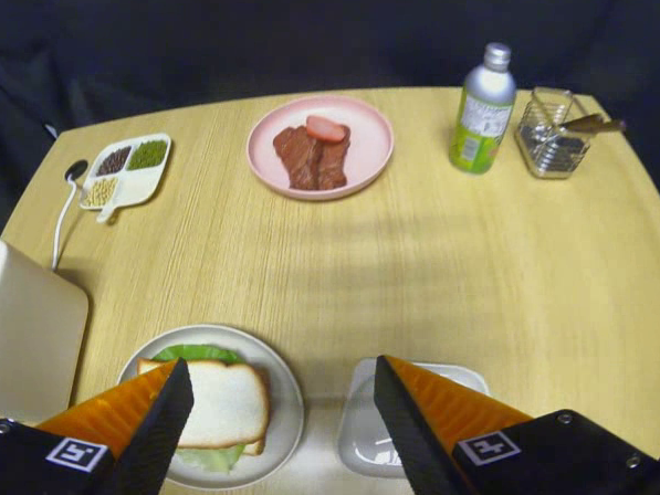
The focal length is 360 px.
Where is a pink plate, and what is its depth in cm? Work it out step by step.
Position in the image: (372, 140)
Edge pixels: (245, 146), (393, 146)
Apparent span = 393 − 245 = 148 px
Real span ≈ 20.8 cm
Distance = focal length × real span / apparent span = 360 × 20.8 / 148 = 50.6 cm
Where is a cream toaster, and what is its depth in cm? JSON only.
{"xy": [4, 330], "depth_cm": 26.5}
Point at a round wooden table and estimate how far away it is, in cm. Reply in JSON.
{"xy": [449, 273], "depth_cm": 35.9}
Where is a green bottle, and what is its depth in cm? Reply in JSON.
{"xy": [482, 113], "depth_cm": 33.1}
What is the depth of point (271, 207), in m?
0.465
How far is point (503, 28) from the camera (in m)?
0.436
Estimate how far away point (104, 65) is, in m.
0.719
